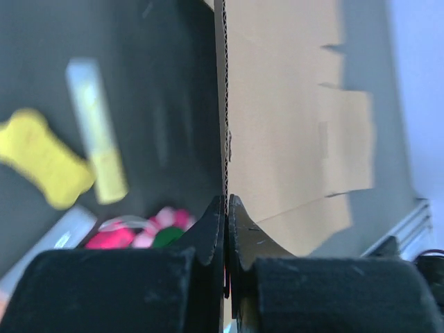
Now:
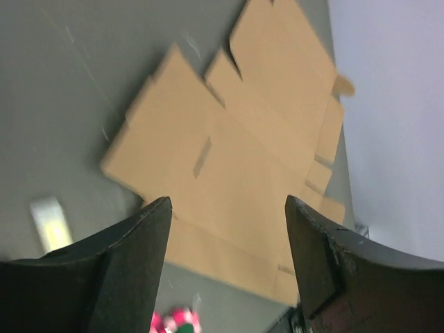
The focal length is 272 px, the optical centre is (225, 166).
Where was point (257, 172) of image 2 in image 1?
[309, 89]
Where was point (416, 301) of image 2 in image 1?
on the gripper
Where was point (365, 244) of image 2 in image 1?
on the gripper
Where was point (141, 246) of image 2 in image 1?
on the gripper
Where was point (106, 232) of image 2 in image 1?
on the gripper
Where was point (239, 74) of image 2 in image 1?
out of view
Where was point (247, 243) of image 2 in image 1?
[299, 170]
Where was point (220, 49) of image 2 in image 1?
out of view
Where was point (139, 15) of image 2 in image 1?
out of view
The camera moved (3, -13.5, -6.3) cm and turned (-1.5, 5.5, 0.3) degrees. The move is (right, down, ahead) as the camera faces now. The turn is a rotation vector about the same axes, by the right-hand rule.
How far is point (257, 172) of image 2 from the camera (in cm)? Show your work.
Same point in image 1: (309, 89)
Lens distortion: small
With the camera's turn undone = (309, 89) rotated by (1.5, -5.5, -0.3) degrees = (281, 83)
Parallax in y = 83 - 172 = -89 px
Pixels from centre = 83 - 166 = -83 px
Depth = (focal length * move down - pixels from centre * move ahead) / parallax = (272 * (-13.5) - (-83) * (-6.3)) / (-89) = (-3672 - 522.9) / (-89) = -4194.9 / (-89) = 47.1 cm
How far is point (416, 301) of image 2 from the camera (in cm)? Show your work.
Same point in image 1: it moves with the camera, so can't triangulate
Depth by eye ~ 4.9 cm
